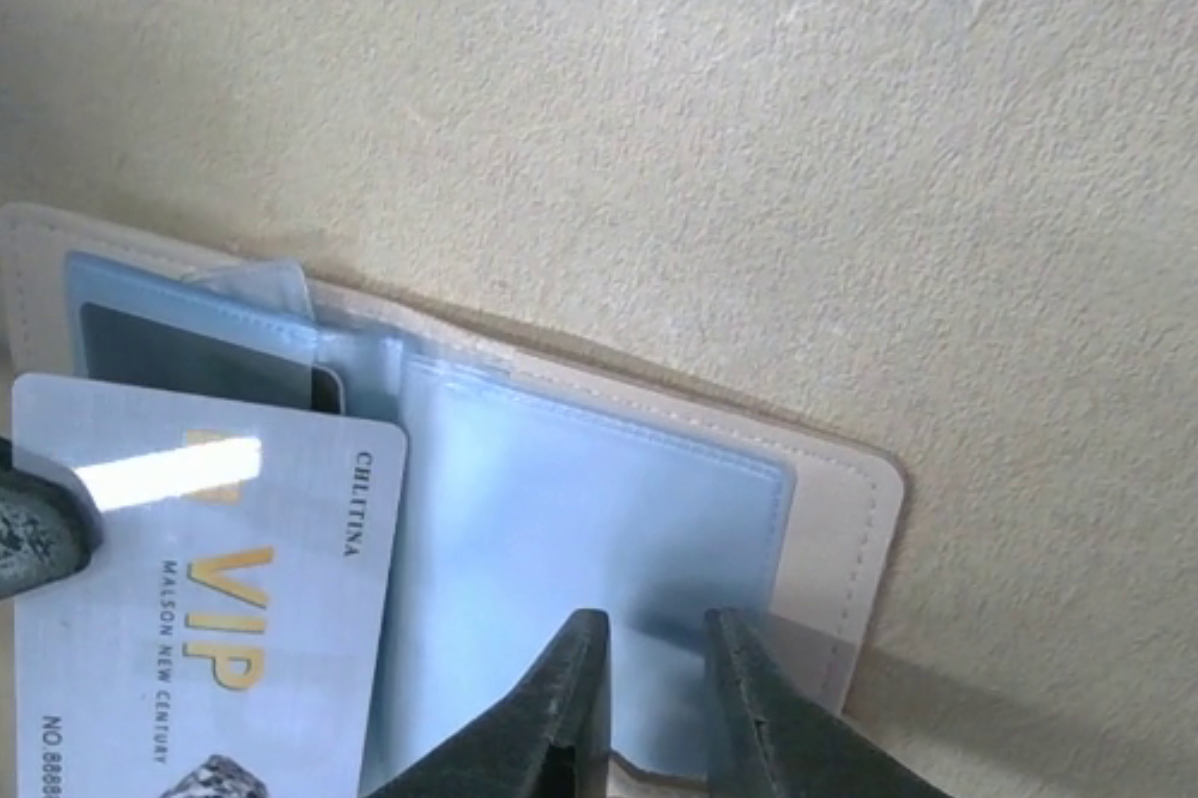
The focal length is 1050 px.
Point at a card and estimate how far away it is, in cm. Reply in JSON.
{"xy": [200, 650], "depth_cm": 16.4}
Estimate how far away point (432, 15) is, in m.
0.139
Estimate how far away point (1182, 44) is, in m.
0.105
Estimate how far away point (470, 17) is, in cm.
13.7
